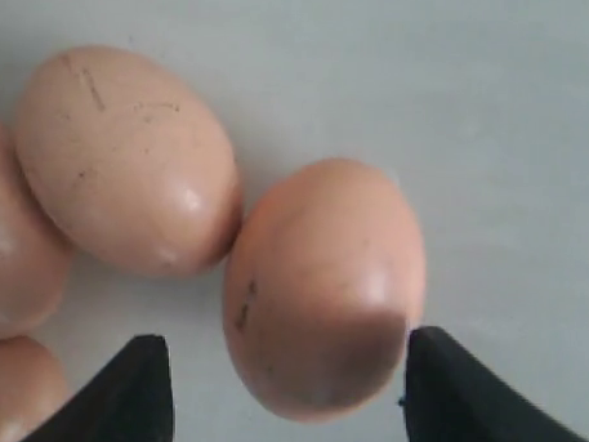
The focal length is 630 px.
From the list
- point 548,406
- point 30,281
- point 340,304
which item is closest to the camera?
point 340,304

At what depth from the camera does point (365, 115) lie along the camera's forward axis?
166 mm

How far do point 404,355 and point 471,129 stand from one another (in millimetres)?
63

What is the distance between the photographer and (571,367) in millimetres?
170

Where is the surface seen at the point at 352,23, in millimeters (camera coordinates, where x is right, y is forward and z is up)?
(15, 162, 51)

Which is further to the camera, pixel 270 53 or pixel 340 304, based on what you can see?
pixel 270 53

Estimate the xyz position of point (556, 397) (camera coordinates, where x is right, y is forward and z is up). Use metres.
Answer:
(0.069, 0.172, -0.046)

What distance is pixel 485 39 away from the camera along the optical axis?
0.524ft

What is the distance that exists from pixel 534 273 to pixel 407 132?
4.9 cm

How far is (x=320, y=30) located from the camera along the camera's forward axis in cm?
16.3

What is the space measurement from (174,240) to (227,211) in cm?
1.3

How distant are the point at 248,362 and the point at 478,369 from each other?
5.1 cm

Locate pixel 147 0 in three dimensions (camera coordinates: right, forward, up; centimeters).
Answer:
(-3.9, 16.8, 5.9)

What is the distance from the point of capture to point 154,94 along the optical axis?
0.131 metres

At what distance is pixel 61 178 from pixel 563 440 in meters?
0.101

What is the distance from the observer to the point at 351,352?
0.410 feet

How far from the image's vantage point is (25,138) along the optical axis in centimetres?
13.3

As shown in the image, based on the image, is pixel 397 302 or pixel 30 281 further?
pixel 30 281

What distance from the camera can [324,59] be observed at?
165mm

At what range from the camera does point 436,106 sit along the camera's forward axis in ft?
0.536

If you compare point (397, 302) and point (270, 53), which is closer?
point (397, 302)

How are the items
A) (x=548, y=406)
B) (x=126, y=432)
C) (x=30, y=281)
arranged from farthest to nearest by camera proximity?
(x=548, y=406) > (x=30, y=281) > (x=126, y=432)

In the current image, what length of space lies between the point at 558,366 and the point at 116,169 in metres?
0.123
